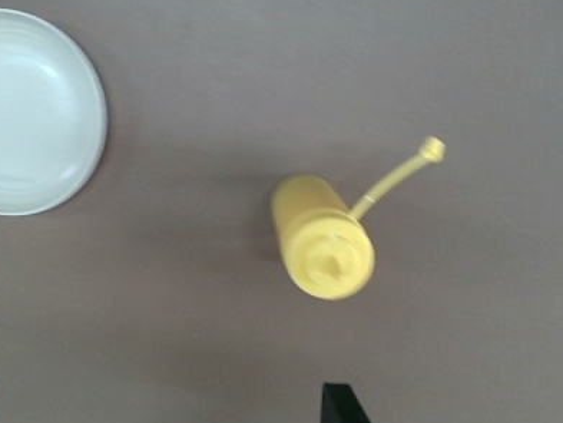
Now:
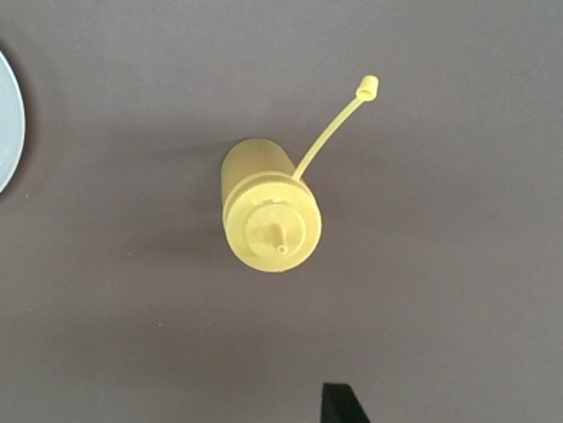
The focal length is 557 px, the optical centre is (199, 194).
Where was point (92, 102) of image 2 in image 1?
[164, 124]
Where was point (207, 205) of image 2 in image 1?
[255, 230]
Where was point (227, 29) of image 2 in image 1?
[296, 73]
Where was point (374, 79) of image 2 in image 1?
[437, 141]
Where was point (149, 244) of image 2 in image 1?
[197, 259]
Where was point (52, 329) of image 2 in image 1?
[95, 326]
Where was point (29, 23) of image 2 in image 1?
[118, 46]
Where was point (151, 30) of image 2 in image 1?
[227, 66]
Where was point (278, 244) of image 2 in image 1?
[334, 274]
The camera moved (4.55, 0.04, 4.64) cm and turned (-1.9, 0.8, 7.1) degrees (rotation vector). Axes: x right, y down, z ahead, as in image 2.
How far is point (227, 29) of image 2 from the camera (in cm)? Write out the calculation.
In image 1: (296, 73)
Lens distortion: small
Corrected for the turn = (296, 73) rotated by (1.9, -0.8, -7.1) degrees = (272, 43)
Parallax in x = 272 − 227 = 45 px
Pixels from centre = 272 − 199 = 73 px
Depth = (focal length × move right − pixels from centre × move ahead) ÷ parallax = (557 × 4.55 − 73 × 4.64) ÷ 45 = (2534.35 − 338.72) ÷ 45 = 2195.63 ÷ 45 = 48.8 cm
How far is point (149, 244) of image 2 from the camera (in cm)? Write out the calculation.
In image 1: (197, 259)
Lens distortion: small
Corrected for the turn = (197, 259) rotated by (1.9, -0.8, -7.1) degrees = (196, 241)
Parallax in x = 196 − 149 = 47 px
Pixels from centre = 196 − 199 = -3 px
Depth = (focal length × move right − pixels from centre × move ahead) ÷ parallax = (557 × 4.55 − (-3) × 4.64) ÷ 47 = (2534.35 − (-13.92)) ÷ 47 = 2548.27 ÷ 47 = 54.2 cm
